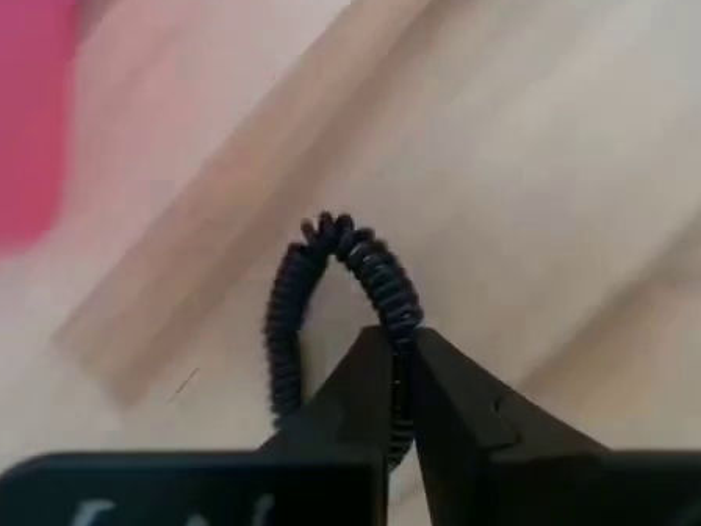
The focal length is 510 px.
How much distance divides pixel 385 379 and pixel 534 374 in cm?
5.7

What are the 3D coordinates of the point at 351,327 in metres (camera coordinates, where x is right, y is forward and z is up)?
(0.000, 0.124, -0.016)

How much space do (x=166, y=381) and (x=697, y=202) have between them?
0.440 feet

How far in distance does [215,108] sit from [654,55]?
0.100 metres

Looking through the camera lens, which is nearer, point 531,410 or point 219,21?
point 531,410

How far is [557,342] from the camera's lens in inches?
4.68

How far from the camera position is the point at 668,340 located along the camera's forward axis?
0.381 ft

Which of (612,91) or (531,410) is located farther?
(612,91)

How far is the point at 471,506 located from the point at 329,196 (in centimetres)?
7.6

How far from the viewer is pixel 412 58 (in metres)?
0.115

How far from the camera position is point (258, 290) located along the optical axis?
0.411ft

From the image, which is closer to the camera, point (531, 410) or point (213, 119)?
point (531, 410)

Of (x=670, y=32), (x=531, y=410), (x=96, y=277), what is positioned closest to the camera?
(x=531, y=410)

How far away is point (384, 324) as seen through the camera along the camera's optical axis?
10.3 centimetres

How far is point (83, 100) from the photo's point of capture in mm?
124

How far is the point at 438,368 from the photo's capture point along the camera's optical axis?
0.269ft

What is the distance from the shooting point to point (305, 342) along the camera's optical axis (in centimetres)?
12.5

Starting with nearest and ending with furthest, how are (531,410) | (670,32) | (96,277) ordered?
(531,410)
(670,32)
(96,277)

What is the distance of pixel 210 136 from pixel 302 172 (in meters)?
0.024

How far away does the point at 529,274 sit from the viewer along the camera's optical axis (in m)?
0.118

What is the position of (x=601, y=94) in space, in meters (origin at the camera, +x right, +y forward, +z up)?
(0.056, 0.111, 0.037)

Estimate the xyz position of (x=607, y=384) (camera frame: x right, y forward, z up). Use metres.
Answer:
(0.061, 0.119, -0.029)

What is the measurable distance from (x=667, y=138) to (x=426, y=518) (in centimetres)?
10.7
